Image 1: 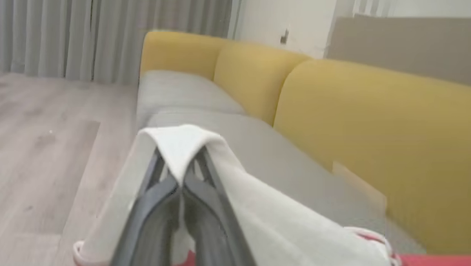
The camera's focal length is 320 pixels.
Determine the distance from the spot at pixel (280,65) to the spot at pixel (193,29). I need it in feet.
7.0 feet

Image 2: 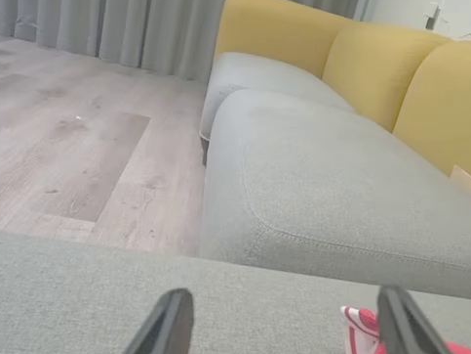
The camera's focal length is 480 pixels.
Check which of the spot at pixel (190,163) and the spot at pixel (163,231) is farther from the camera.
The spot at pixel (190,163)

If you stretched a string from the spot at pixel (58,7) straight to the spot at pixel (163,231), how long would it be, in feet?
9.3 feet

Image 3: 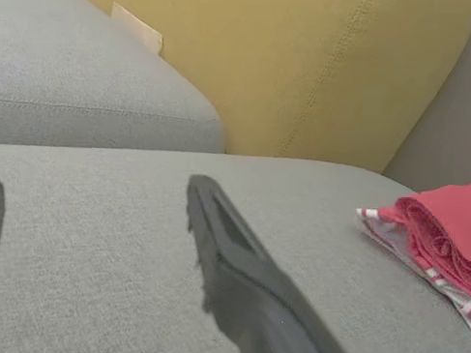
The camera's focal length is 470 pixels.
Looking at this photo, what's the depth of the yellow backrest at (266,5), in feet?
2.6 feet

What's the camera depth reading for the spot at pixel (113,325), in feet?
0.8 feet

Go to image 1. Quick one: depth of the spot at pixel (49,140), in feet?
5.4 feet

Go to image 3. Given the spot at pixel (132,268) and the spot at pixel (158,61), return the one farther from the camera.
The spot at pixel (158,61)

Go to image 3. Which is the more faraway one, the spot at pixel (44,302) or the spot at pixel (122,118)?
The spot at pixel (122,118)

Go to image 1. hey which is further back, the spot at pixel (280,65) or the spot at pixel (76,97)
The spot at pixel (76,97)

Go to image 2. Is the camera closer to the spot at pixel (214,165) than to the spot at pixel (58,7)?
Yep

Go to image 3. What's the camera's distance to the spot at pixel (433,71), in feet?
2.8 feet

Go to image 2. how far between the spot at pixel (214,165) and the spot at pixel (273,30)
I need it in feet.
6.3 feet

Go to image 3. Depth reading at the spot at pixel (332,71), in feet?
2.4 feet

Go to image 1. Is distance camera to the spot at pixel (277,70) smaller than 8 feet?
Yep

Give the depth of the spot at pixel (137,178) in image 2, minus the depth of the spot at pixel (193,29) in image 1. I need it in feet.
-5.9 feet

